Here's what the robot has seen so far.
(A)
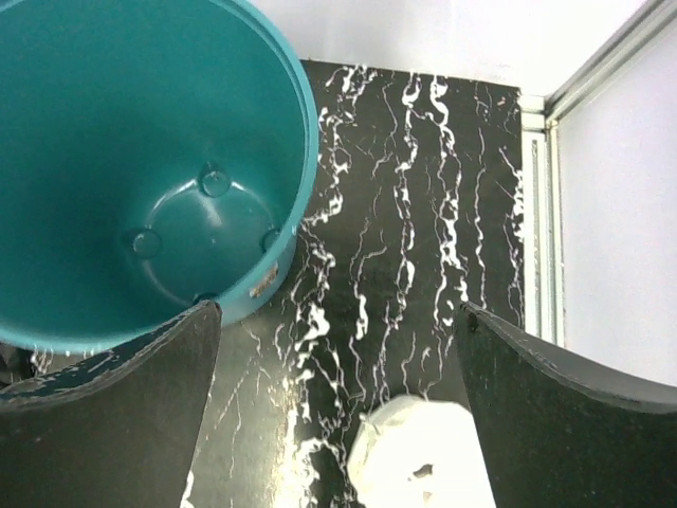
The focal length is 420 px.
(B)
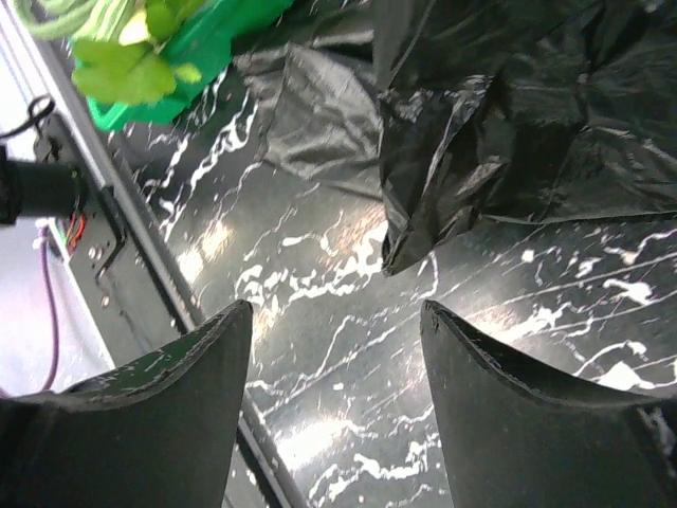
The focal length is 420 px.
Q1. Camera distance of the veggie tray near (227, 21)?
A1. 28.6 cm

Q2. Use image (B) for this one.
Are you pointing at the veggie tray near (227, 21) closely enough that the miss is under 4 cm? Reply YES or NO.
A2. NO

